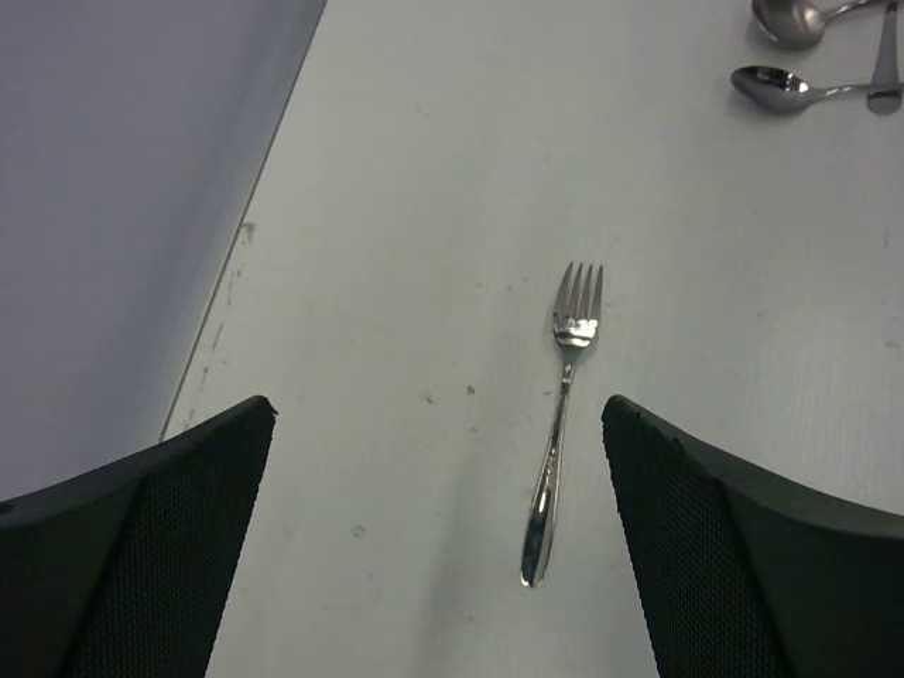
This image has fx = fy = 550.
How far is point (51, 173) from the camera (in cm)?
31.7
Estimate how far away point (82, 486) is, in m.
0.088
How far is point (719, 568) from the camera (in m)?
0.085
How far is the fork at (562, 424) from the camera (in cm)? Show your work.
True span ≈ 18.5 cm
Edge pixels: (543, 578), (582, 264)
Apparent span = √((582 − 543)² + (578 − 264)²) = 316 px
Depth = focal length × true span ÷ apparent span = 550 × 18.5 ÷ 316 = 32.2 cm
